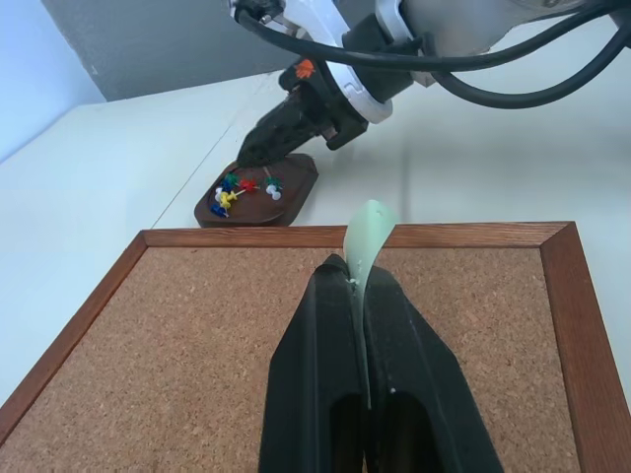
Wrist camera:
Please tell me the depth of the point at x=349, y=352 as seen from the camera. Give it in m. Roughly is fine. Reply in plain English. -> In camera coordinates, the point at x=349, y=352 has a depth of 0.06 m.
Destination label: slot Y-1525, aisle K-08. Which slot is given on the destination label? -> Y-1525
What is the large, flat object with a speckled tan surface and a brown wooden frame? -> A cork board
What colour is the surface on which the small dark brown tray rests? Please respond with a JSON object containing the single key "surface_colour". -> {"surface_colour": "white"}
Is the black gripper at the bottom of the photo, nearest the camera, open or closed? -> Closed on a thin item
